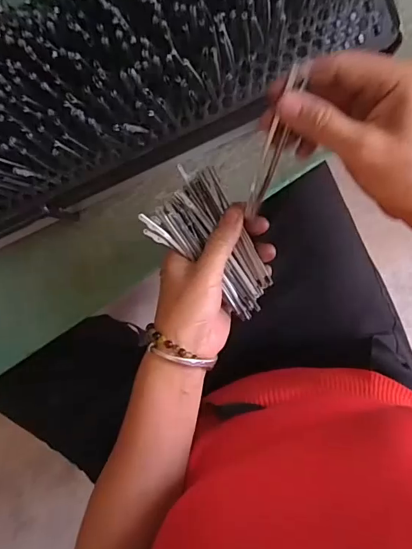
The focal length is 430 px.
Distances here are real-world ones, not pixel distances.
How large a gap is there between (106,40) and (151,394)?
0.830 ft

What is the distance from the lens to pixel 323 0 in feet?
1.090

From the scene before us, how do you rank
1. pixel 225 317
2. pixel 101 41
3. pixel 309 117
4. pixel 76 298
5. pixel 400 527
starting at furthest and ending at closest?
1. pixel 76 298
2. pixel 225 317
3. pixel 101 41
4. pixel 309 117
5. pixel 400 527

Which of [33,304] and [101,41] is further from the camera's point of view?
[33,304]

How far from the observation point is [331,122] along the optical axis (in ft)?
0.871

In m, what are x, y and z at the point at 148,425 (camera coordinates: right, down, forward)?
(-0.045, 0.119, 0.326)

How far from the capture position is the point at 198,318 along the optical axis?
321 mm

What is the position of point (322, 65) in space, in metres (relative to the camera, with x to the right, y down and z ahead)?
(0.068, -0.121, 0.267)

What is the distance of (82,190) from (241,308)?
16.4cm

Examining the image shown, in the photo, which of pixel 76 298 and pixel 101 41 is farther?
pixel 76 298

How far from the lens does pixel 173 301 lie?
0.325m

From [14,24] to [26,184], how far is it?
0.356 feet

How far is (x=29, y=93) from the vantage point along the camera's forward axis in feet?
1.038

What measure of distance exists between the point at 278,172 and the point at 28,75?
229mm

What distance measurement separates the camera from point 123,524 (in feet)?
1.009

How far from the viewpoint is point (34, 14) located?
1.038 feet

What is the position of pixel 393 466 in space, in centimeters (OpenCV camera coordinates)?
(11.4, 11.7, 25.3)

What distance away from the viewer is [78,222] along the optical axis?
436 millimetres

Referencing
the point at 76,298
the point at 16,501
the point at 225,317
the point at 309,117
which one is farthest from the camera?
the point at 16,501

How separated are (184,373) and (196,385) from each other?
0.019 metres

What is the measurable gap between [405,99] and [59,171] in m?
0.252

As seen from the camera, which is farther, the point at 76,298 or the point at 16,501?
the point at 16,501

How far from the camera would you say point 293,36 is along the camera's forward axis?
33.7cm
